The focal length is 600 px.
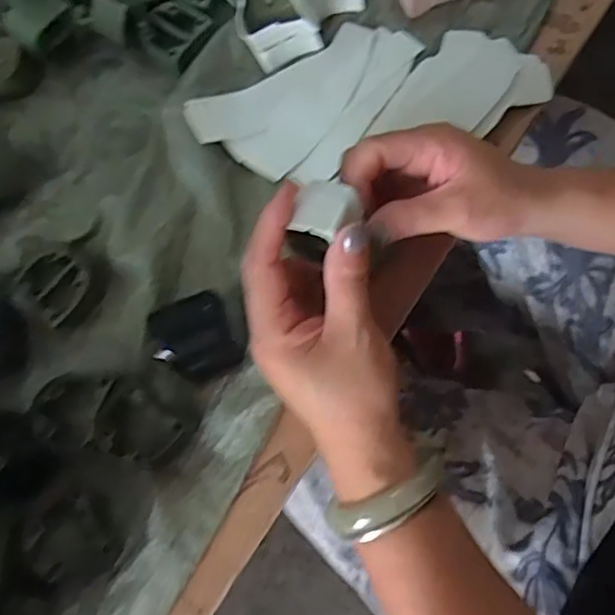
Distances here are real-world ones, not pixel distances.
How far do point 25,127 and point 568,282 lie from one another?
0.45m

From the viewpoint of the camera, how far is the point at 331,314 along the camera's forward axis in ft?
1.02

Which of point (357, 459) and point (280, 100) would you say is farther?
point (280, 100)

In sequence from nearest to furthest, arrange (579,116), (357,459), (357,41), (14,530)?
(357,459) < (14,530) < (357,41) < (579,116)

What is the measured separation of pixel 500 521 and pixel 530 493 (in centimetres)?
3.3

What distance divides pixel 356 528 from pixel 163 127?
280mm

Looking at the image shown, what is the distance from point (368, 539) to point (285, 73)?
30.9 centimetres

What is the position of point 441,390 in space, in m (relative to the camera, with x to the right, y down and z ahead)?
(0.122, 0.074, 0.543)

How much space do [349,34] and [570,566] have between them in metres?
0.41

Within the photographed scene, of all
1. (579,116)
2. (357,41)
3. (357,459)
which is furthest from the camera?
(579,116)

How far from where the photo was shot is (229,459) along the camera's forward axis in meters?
0.38

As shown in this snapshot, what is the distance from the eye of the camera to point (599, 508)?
41.0 centimetres

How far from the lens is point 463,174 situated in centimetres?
31.7

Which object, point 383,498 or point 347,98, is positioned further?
point 347,98

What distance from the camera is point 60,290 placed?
1.337ft

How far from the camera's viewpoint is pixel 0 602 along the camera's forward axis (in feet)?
1.19

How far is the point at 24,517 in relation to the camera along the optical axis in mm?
392

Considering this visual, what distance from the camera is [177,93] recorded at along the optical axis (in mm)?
417

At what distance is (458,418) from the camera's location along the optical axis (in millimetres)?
521

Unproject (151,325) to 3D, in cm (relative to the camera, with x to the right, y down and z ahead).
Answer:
(-8.8, 0.8, 37.6)

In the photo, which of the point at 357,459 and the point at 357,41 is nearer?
the point at 357,459

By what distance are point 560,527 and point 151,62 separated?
0.45 metres

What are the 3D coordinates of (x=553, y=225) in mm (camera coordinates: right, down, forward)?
(152, -50, 351)
